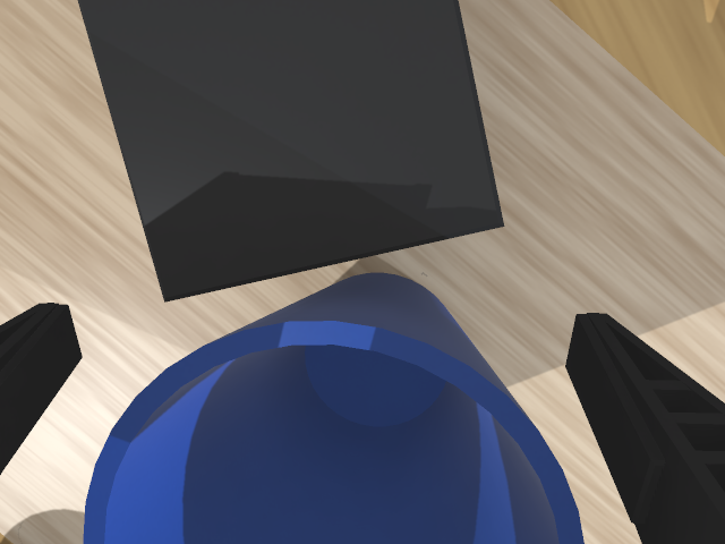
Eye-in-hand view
Any idea how far the cup @ (332, 436) is from the surface at (93, 353)?
A) 4.1 cm B) 7.7 cm
B
What's the depth to the cup @ (332, 436)?
A) 16.1 cm B) 33.2 cm C) 68.1 cm
A
camera to the surface at (406, 411) distance pls
A) 17.1 cm B) 28.3 cm
A
need distance the surface at (666, 193) to the surface at (581, 239)
2.4 cm.
For this image, is the surface at (581, 239) less than 30 cm away from the camera?
A) No B) Yes
B
From the camera, how far is the surface at (93, 353)?
A) 18.1 cm B) 10.9 cm C) 6.5 cm
A
depth of the surface at (94, 212)
A) 17.4 cm B) 37.9 cm
A
please estimate depth for the surface at (195, 307)
A) 34.1 cm B) 17.6 cm
B
